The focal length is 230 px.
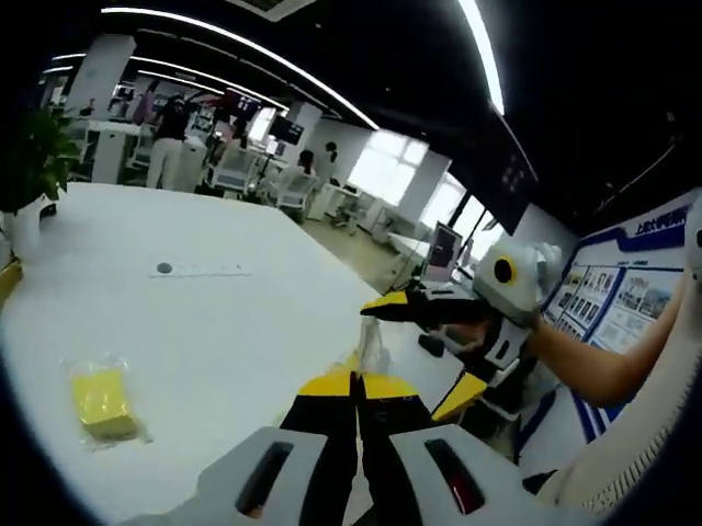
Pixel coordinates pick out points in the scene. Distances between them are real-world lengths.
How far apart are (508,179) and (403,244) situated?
1.543 meters

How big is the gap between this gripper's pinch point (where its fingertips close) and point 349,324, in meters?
0.502

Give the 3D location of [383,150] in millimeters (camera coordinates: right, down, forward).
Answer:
(711, -2836, 5374)

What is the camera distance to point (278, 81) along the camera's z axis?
4276mm

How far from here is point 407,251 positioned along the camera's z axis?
2290 millimetres

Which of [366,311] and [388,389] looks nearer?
[388,389]

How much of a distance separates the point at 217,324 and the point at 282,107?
7.318 metres

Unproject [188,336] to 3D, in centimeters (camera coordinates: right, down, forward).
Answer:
(-29.2, 13.0, 31.4)

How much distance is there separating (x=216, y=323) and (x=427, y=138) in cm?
564.5

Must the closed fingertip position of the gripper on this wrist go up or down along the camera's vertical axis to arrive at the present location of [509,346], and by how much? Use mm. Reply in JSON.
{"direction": "down", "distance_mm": 29}

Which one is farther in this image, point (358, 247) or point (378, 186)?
point (378, 186)

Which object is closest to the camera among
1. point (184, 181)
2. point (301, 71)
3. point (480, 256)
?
point (184, 181)

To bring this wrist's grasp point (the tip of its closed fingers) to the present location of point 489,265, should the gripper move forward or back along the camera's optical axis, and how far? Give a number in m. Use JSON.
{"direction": "forward", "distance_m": 0.075}

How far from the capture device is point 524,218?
11.683 ft

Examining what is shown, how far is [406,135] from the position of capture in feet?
16.486

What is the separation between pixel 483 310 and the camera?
213 mm

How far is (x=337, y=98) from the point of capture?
3.948 metres

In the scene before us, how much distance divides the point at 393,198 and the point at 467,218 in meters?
1.809

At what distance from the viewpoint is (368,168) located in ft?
18.359

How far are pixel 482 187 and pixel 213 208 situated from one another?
109.2 cm

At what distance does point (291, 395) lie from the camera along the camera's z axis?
336 millimetres

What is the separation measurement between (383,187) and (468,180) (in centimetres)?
493.6

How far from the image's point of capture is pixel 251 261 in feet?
2.118

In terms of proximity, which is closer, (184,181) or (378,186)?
(184,181)

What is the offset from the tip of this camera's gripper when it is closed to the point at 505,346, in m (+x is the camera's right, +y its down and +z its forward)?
(0.146, 0.030, 0.054)

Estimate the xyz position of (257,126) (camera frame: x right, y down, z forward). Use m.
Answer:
(-2.863, -3.983, 5.511)

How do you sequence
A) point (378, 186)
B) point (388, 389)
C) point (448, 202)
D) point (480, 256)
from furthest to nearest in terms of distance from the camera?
point (378, 186) > point (448, 202) > point (480, 256) > point (388, 389)
